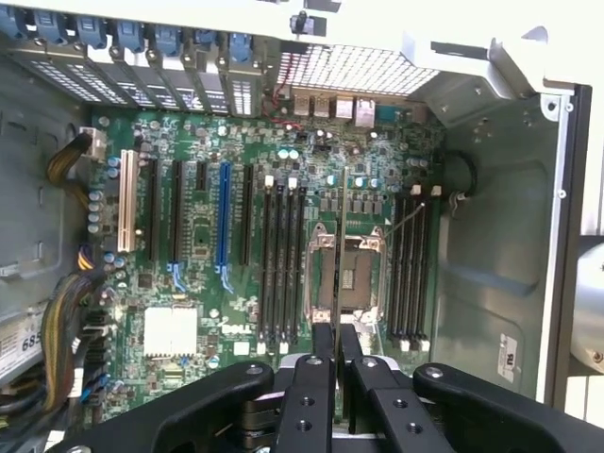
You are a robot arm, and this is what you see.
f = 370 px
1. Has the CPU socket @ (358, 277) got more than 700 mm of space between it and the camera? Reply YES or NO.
NO
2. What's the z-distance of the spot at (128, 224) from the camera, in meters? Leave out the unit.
0.308
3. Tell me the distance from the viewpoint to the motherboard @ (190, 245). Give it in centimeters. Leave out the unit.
33.1
